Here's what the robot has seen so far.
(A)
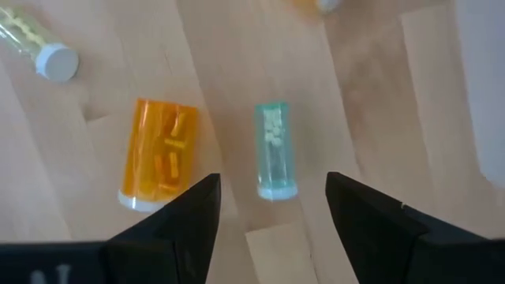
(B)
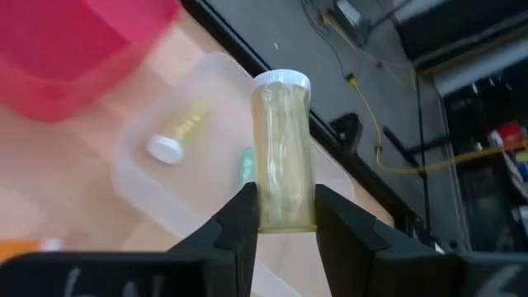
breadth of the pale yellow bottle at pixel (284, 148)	2.5 cm.
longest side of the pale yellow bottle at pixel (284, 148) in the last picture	7.6 cm.
